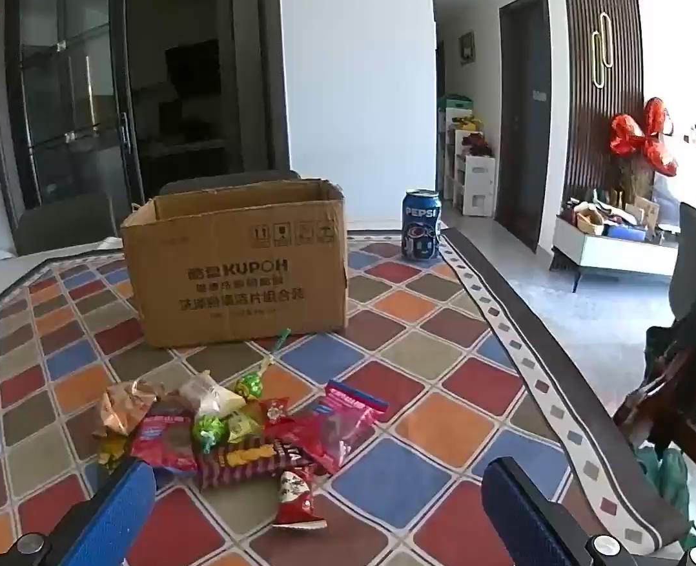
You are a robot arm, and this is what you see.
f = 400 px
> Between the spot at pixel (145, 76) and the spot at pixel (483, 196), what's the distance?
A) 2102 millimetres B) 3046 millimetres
B) 3046 millimetres
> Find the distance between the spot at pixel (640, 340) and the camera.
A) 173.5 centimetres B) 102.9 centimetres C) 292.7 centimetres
A) 173.5 centimetres
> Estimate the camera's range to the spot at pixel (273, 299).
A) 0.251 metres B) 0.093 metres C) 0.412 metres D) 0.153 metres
C) 0.412 metres
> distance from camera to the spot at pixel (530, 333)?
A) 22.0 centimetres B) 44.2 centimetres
B) 44.2 centimetres
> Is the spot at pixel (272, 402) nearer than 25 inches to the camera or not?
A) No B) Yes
B) Yes
